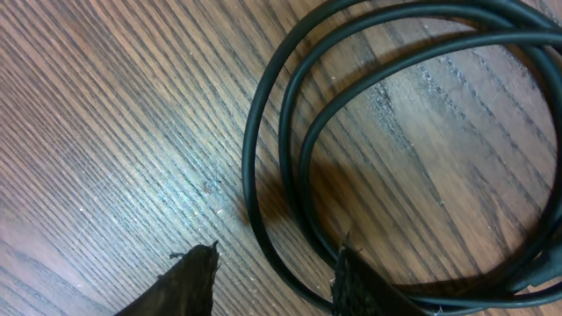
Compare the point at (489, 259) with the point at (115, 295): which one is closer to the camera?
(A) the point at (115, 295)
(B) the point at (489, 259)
(B)
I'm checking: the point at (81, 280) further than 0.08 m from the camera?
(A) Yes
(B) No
(A)
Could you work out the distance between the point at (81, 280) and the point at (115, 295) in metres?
0.018 m
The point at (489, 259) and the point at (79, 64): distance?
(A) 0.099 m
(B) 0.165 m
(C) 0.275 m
(B)
